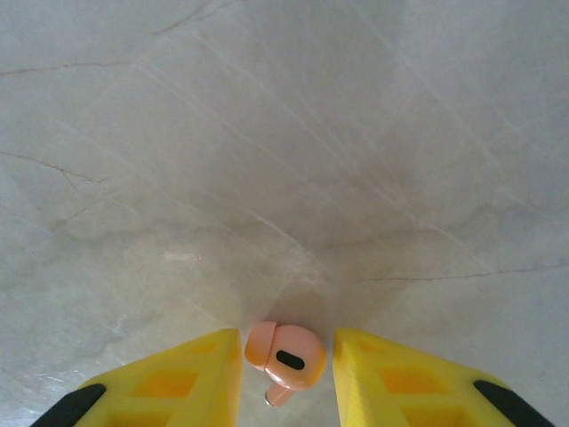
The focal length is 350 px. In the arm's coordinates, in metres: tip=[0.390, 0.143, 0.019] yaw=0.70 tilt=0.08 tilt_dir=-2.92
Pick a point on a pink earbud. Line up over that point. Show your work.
Pink earbud: pixel (284, 356)
Going straight down, the gripper lands at: (286, 345)
Gap right in the picture ≈ 0.000 m
Gap up in the picture ≈ -0.004 m
Picture right, in the arm's axes = (cos(yaw), sin(yaw)) = (cos(0.70), sin(0.70)) = (0.765, 0.644)
Picture up, in the arm's axes = (-sin(yaw), cos(yaw)) = (-0.644, 0.765)
Move = gap right * picture right + gap up * picture up = 0.000 * (0.765, 0.644) + (-0.004) * (-0.644, 0.765) = (0.003, -0.003) m
New position = tip + move = (0.390, 0.143) + (0.003, -0.003) = (0.393, 0.140) m
Length of the move = sqrt(0.003^2 + (-0.003)^2) = 0.004 m
Already lined up (within 0.02 m)? 0.004 < 0.02, so yes
